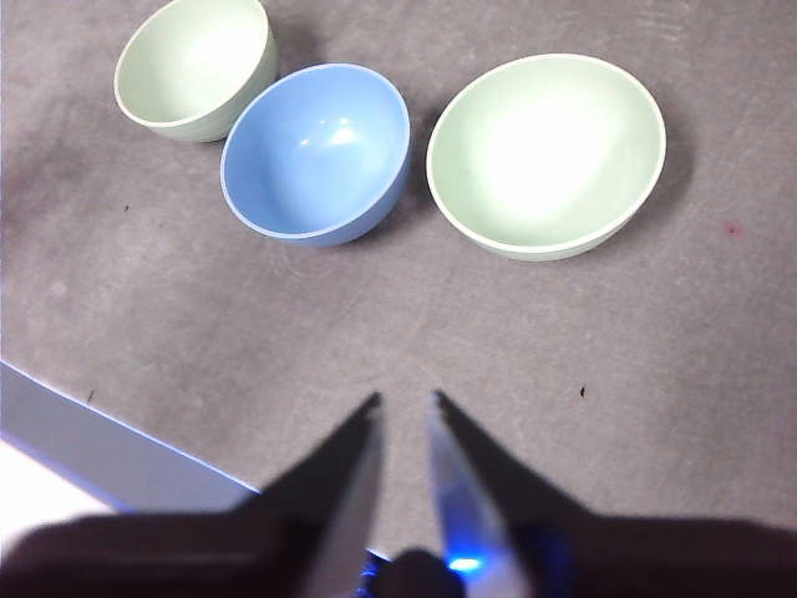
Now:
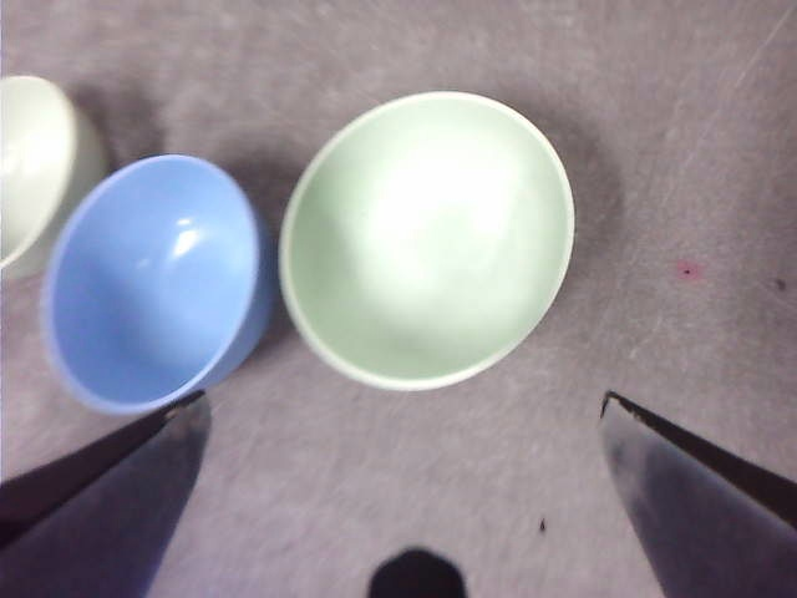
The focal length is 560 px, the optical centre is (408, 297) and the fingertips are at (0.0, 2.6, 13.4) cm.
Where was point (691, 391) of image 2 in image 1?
[719, 313]
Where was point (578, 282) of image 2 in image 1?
[646, 224]
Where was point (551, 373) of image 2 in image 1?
[611, 285]
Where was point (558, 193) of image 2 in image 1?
[651, 145]
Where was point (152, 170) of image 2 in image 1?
[331, 71]
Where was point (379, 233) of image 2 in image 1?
[493, 160]
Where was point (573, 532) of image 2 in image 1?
[606, 399]
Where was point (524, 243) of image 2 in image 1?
[612, 184]
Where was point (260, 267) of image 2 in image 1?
[406, 158]
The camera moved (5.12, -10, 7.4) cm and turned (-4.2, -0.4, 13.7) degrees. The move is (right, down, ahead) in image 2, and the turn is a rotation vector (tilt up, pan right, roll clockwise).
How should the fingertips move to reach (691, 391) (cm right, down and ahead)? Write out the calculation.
Match in image 1: (719, 313)
Lens distortion: small
Without the rotation = (719, 313) rotated by (4.2, 0.4, -13.7) degrees = (716, 197)
Parallax in y = 197 - 391 = -194 px
Pixels from centre = 197 - 297 = -100 px
Depth = (focal length * move down - pixels from centre * move ahead) / parallax = (560 * (-10) - (-100) * 7.4) / (-194) = (-5600 - (-740)) / (-194) = -4860 / (-194) = 25.1 cm
Right of the camera = (x - centre x) * depth / focal length = (691 - 408) * 25.1 / 560 = 12.7 cm
Down from the camera = (y - centre y) * depth / focal length = (391 - 297) * 25.1 / 560 = 4.2 cm
Offset = (right, down, depth) - fingertips = (12.7, 4.2, 25.1) - (0.0, 2.6, 13.4) = (12.7, 1.6, 11.7) cm
Between the fingers? no
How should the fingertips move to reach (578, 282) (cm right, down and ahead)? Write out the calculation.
Match in image 1: (646, 224)
Lens distortion: small
Without the rotation = (646, 224) rotated by (4.2, 0.4, -13.7) degrees = (625, 126)
Parallax in y = 126 - 282 = -156 px
Pixels from centre = 126 - 297 = -171 px
Depth = (focal length * move down - pixels from centre * move ahead) / parallax = (560 * (-10) - (-171) * 7.4) / (-156) = (-5600 - (-1265.4)) / (-156) = -4334.6 / (-156) = 27.8 cm
Right of the camera = (x - centre x) * depth / focal length = (578 - 408) * 27.8 / 560 = 8.4 cm
Down from the camera = (y - centre y) * depth / focal length = (282 - 297) * 27.8 / 560 = -0.7 cm
Offset = (right, down, depth) - fingertips = (8.4, -0.7, 27.8) - (0.0, 2.6, 13.4) = (8.4, -3.3, 14.4) cm
Between the fingers? no
